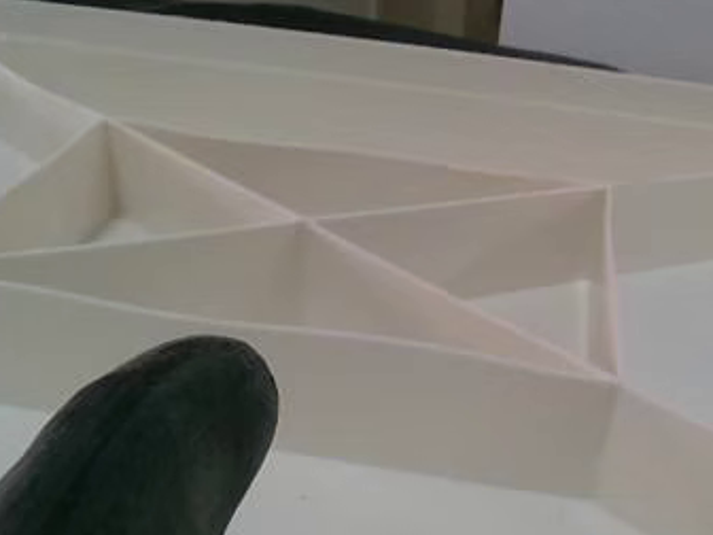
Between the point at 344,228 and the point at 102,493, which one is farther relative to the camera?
the point at 344,228

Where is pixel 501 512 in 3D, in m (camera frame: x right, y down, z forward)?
(0.030, 0.050, 0.171)

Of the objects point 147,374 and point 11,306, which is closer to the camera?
point 147,374

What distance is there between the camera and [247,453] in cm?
9.5

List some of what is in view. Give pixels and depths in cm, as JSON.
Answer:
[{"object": "ribbed underside", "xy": [408, 247], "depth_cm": 24.0}]

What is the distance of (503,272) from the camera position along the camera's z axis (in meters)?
0.248

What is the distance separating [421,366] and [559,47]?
381 millimetres

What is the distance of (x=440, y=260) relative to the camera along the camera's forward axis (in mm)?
243

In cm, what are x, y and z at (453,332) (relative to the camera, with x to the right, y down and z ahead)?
(2.3, 1.5, 20.3)

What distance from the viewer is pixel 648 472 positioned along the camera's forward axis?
16.6 centimetres

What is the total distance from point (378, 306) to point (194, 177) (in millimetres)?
81

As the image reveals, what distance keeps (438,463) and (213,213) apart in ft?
0.381

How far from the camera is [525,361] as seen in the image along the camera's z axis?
0.608 ft

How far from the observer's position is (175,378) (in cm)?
8.5

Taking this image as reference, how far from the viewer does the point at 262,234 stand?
8.78 inches

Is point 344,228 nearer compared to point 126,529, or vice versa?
point 126,529

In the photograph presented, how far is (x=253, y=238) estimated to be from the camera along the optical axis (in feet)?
0.730

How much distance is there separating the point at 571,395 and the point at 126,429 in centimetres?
11.7
